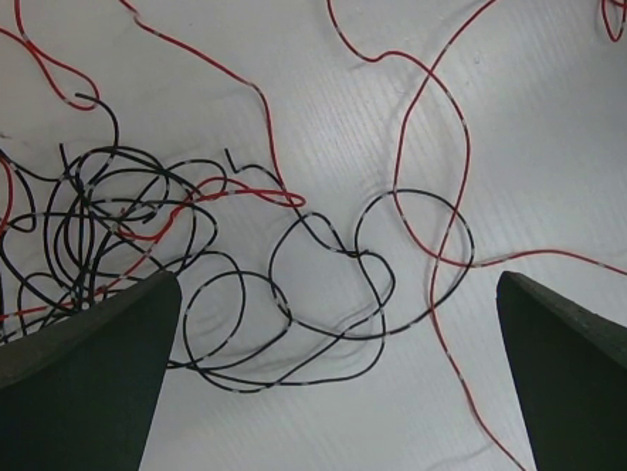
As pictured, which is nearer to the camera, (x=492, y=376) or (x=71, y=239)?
(x=71, y=239)

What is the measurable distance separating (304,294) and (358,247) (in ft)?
0.110

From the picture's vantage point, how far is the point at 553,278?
0.900 ft

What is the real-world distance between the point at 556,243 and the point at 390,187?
90 millimetres

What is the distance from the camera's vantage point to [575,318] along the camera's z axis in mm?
106

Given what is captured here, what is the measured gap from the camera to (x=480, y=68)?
25.3 cm

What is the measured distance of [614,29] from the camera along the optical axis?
0.841 feet

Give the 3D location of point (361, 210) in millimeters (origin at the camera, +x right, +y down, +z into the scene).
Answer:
(22, -12, 259)

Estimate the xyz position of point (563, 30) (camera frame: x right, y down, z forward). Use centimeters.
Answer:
(11.9, -9.7, 25.4)

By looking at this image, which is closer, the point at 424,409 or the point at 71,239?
the point at 71,239

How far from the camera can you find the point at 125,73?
23.9 centimetres

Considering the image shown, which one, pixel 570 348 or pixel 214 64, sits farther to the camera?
pixel 214 64

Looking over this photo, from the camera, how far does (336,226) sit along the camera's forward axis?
0.259m

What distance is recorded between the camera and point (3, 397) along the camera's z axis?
77mm

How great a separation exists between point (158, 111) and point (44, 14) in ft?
0.194

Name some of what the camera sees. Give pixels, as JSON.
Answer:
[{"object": "red cable", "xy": [403, 128]}, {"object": "black cable", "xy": [98, 220]}]

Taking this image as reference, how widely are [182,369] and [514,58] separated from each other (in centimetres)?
21.2

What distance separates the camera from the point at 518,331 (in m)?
0.131
